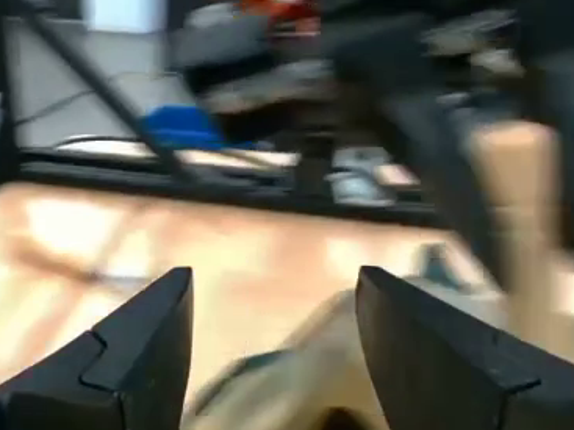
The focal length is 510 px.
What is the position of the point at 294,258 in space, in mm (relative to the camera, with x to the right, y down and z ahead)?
(5, 40, 474)

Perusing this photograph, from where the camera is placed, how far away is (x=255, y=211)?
1.798ft

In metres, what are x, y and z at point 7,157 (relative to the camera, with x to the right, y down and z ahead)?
(-0.324, -0.067, 0.548)

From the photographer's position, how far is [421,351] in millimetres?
81

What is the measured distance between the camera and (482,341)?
75 millimetres

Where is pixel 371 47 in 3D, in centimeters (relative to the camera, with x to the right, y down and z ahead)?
(2.5, -5.0, 15.5)

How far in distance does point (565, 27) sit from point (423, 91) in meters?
0.04

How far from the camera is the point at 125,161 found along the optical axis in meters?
0.58

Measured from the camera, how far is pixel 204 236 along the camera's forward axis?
0.49m

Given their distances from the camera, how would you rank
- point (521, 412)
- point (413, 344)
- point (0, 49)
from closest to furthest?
point (521, 412), point (413, 344), point (0, 49)

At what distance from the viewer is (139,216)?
0.51m

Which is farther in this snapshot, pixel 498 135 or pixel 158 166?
pixel 158 166

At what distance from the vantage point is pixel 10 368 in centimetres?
31.3

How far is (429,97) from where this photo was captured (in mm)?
156

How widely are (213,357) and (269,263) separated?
131 mm

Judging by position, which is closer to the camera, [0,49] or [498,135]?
[498,135]

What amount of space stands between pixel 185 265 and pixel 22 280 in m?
0.14

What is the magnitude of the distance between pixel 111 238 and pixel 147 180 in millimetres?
103

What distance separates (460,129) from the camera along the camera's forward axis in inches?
6.05

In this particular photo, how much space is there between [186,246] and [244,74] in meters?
0.32

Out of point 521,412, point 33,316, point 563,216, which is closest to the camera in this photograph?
point 521,412

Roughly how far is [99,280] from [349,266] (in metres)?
0.22

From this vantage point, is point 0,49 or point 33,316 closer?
point 33,316
